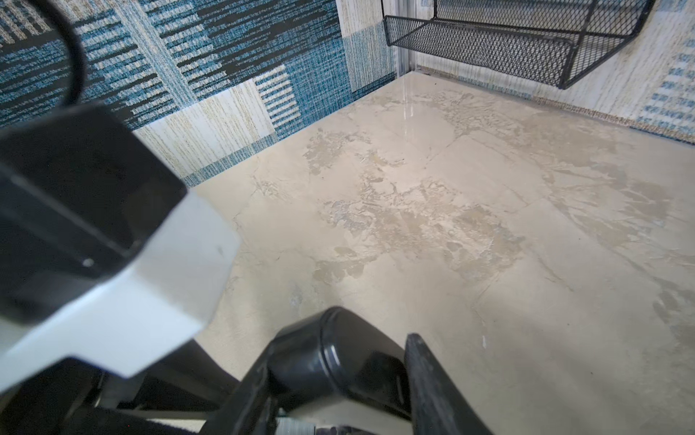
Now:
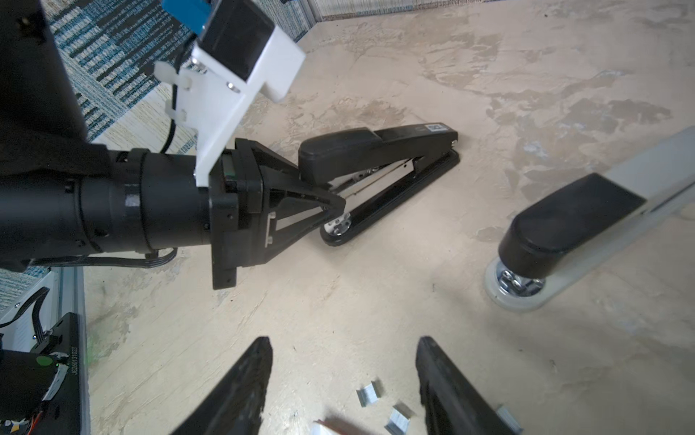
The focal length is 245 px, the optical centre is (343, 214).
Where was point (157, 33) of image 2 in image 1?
[252, 36]
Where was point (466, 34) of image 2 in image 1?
[613, 168]
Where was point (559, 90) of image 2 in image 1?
out of view
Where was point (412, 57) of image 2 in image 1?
[534, 167]
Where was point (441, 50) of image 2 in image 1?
[576, 175]
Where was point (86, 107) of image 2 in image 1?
[157, 88]
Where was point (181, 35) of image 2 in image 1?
[274, 44]
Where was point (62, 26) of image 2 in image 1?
[162, 5]
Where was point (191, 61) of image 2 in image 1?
moved
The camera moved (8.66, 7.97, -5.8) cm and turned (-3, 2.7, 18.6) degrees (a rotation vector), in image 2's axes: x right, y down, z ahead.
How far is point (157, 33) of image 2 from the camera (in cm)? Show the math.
Same point in image 1: (252, 36)
Lens distortion: small, but non-square pixels can throw off triangulation
Estimated depth: about 48.2 cm
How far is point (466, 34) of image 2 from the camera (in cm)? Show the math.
Same point in image 1: (613, 168)
Lens distortion: small, but non-square pixels can throw off triangulation
Estimated depth: about 34.3 cm
